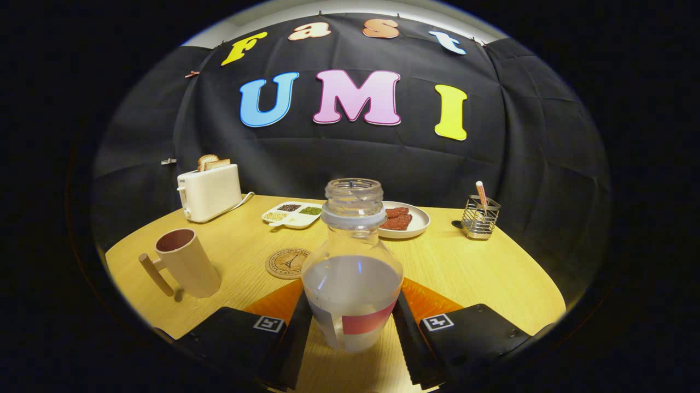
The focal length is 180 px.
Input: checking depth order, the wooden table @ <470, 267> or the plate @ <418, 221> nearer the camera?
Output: the wooden table
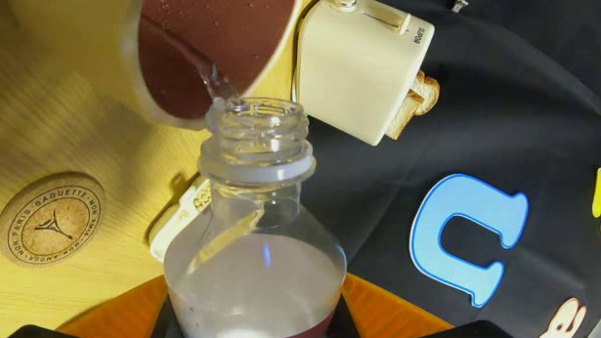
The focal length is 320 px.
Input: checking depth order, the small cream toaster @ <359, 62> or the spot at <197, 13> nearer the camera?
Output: the spot at <197, 13>
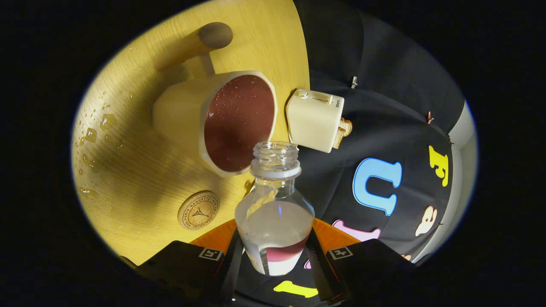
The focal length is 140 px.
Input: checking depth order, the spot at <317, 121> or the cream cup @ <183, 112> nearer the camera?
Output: the cream cup @ <183, 112>
